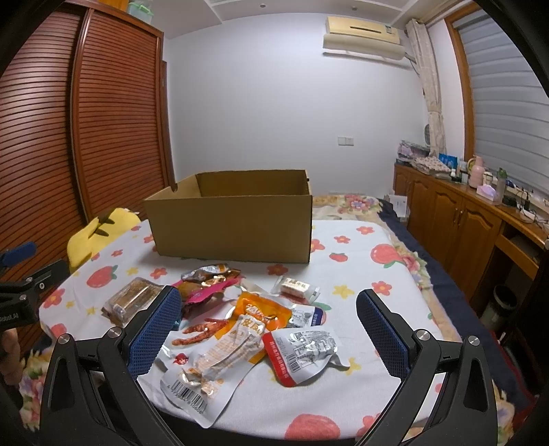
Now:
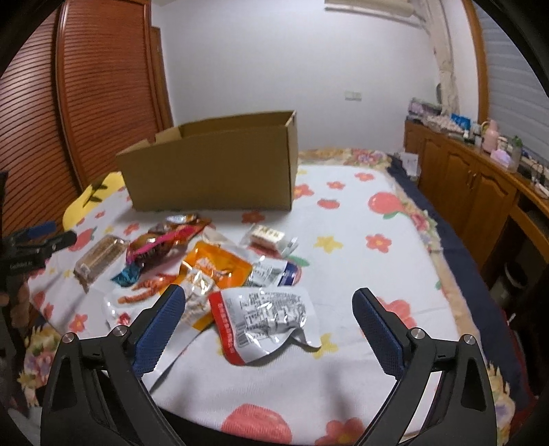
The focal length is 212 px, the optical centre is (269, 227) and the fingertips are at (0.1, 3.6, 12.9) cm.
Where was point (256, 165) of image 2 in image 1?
[283, 227]
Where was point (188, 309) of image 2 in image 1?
[246, 348]
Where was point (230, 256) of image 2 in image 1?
[273, 304]
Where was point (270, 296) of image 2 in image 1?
[309, 333]
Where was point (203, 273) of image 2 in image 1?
[255, 319]
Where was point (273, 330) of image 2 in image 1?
[316, 357]
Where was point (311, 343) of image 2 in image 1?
[343, 364]
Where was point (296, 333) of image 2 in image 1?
[332, 358]
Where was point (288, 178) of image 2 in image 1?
[309, 238]
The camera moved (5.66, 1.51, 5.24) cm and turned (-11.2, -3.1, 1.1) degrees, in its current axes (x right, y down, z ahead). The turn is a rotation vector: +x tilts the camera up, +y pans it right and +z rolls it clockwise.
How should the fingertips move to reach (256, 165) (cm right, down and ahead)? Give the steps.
Match in image 1: (283, 227)
Lens distortion: small
Corrected for the turn = (283, 227) rotated by (11.2, 3.1, -1.1) degrees = (295, 185)
Shift in x = 295 - 256 = 39 px
Pixels from centre = 295 - 269 = 26 px
Depth = (focal length * move right - pixels from centre * move ahead) / shift = (212 * 5.66 - 26 * 5.24) / 39 = (1199.92 - 136.24) / 39 = 1063.68 / 39 = 27.3 cm
Right of the camera ≈ -1.7 cm
Down from the camera ≈ -8.2 cm
Offset = (right, down, depth) - fingertips = (-1.7, -8.2, 27.3) - (0.1, 3.6, 12.9) = (-1.8, -11.8, 14.4) cm
Between the fingers? no
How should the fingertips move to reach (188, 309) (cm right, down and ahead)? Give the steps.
Match in image 1: (246, 348)
Lens distortion: too large to triangulate
Depth ≈ 15.6 cm
Right of the camera ≈ -6.7 cm
Down from the camera ≈ 6.8 cm
Offset = (right, down, depth) - fingertips = (-6.7, 6.8, 15.6) - (0.1, 3.6, 12.9) = (-6.8, 3.2, 2.7) cm
Between the fingers? no
